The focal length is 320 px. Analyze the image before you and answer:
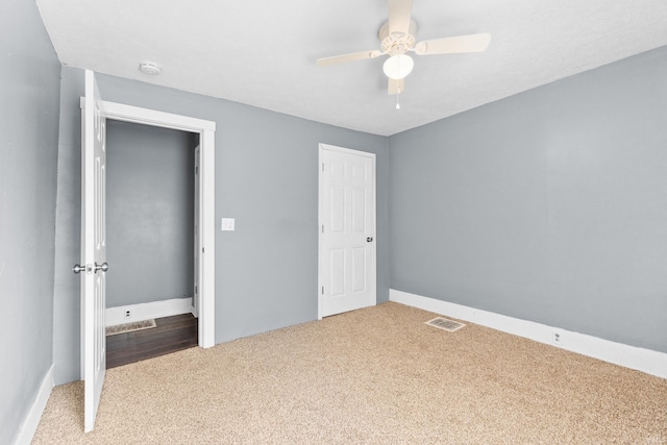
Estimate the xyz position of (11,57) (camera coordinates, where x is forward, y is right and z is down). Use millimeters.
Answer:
(1472, -1468, -752)

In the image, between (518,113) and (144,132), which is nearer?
(518,113)

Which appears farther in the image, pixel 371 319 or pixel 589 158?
pixel 371 319

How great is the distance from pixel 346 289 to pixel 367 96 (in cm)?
230

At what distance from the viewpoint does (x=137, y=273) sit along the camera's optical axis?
3896mm

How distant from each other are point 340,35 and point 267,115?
1.53m

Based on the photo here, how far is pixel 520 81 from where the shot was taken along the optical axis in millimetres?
2865

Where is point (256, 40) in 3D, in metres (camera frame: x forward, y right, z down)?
(2.16, -0.51, -1.22)

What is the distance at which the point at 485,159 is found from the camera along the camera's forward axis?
137 inches

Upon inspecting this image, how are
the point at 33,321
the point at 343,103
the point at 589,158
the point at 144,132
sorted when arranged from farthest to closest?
the point at 144,132, the point at 343,103, the point at 589,158, the point at 33,321

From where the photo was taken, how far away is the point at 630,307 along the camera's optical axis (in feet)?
8.22

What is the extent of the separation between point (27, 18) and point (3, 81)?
57 centimetres

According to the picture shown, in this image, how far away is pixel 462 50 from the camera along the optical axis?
185 centimetres

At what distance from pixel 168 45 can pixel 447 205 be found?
3.16 meters

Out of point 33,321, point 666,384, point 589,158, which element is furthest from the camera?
point 589,158

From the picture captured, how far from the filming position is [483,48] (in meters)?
1.81

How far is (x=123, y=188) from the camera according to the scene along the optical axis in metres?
3.81

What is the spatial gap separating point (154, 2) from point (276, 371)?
8.38 feet

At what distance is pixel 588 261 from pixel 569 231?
0.28 metres

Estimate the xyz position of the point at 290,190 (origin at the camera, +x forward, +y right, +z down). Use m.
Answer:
(3.62, -0.49, -0.36)

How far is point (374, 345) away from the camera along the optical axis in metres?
3.03

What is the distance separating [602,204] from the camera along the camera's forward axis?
264 centimetres

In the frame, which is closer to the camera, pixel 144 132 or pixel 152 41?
pixel 152 41
